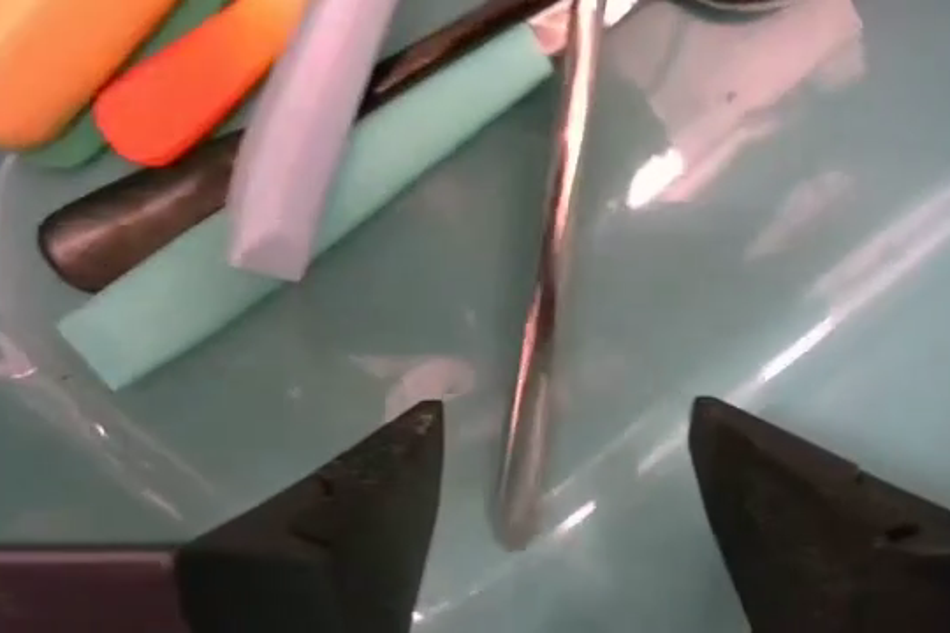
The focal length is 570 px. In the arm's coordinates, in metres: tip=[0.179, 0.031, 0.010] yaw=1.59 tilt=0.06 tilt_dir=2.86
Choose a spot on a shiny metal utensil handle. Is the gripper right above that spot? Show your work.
Shiny metal utensil handle: at (548, 299)
Going straight down, the gripper lands at: (558, 370)
Gap right in the picture ≈ -0.003 m
Gap up in the picture ≈ 0.017 m
Picture right, in the arm's axes = (cos(yaw), sin(yaw)) = (cos(1.59), sin(1.59)) = (-0.019, 1.000)
Picture up, in the arm's axes = (-sin(yaw), cos(yaw)) = (-1.000, -0.019)
Move = gap right × picture right + gap up × picture up = -0.003 × (-0.019, 1.000) + 0.017 × (-1.000, -0.019) = (-0.017, -0.003) m
Goal = tip + move = (0.179, 0.031) + (-0.017, -0.003) = (0.162, 0.028) m
Distance to move = √((-0.017)² + (-0.003)²) = 0.017 m
Lined up (within 0.02 m)? 0.017 < 0.02, so yes
